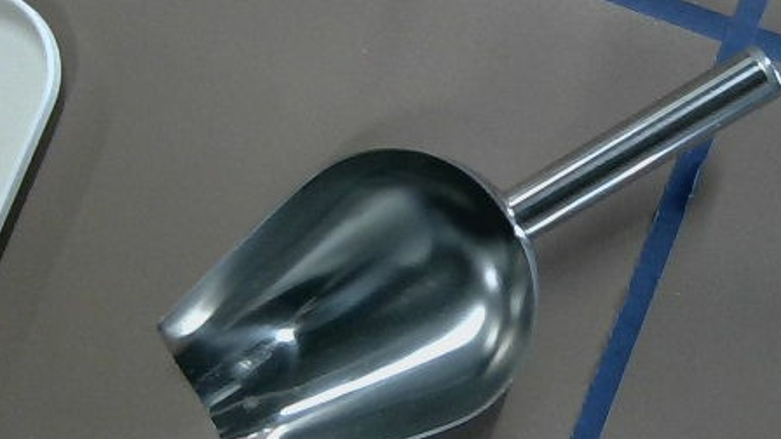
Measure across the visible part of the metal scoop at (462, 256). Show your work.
Real size: about 23.9 cm
Edge pixels: (203, 400), (780, 82)
Apparent size = sqrt((780 - 203)^2 + (400 - 82)^2) = 659 px
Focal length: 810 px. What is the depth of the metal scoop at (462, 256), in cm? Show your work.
Distance from the camera = focal length * real size / apparent size = 810 * 23.9 / 659 = 29.4 cm
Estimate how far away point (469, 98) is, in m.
0.314
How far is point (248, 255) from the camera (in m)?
0.290
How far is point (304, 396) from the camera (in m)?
0.297
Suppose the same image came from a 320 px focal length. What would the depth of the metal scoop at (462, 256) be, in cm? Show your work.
Distance from the camera = focal length * real size / apparent size = 320 * 23.9 / 659 = 11.6 cm
